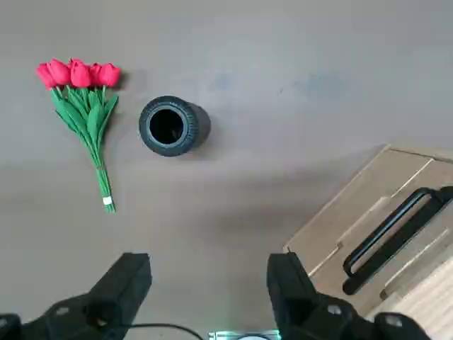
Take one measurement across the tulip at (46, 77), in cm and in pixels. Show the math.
Real size: about 4.5 cm
Opposite edges: (39, 65), (51, 87)
Apparent size = sqrt((51 - 39)^2 + (87 - 65)^2) = 25 px
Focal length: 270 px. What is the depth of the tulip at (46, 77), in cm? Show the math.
Distance = focal length * real size / apparent size = 270 * 4.5 / 25 = 48.6 cm
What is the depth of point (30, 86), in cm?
60.8
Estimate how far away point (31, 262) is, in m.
0.690
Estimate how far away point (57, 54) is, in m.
0.593
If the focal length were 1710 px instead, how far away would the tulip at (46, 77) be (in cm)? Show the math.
Distance = focal length * real size / apparent size = 1710 * 4.5 / 25 = 307.8 cm
